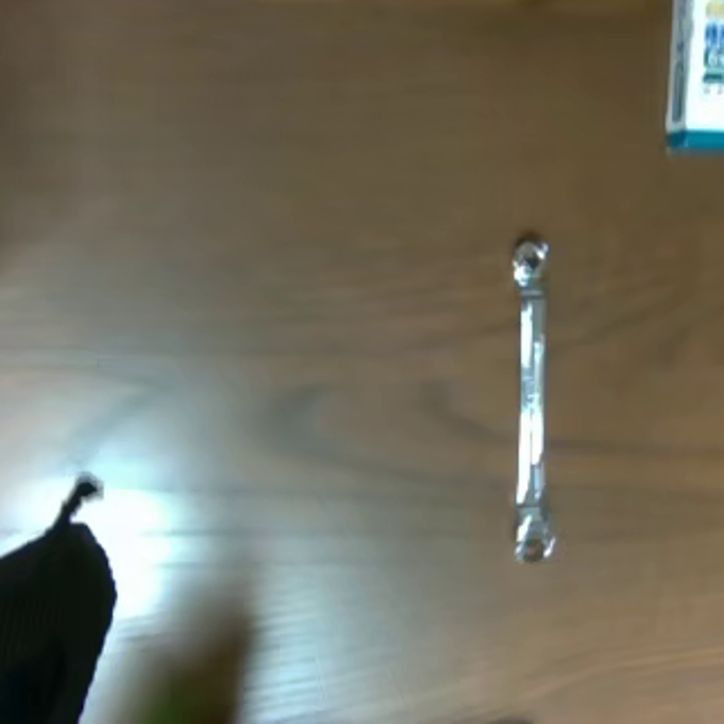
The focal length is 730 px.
Prompt: Which way is the silver wrench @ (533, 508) from the fingertips, left or right, and how far, in cm?
Response: 4.0 right

Prompt: gripper pushed 50 cm where it points... still short of the silver wrench?
Response: No

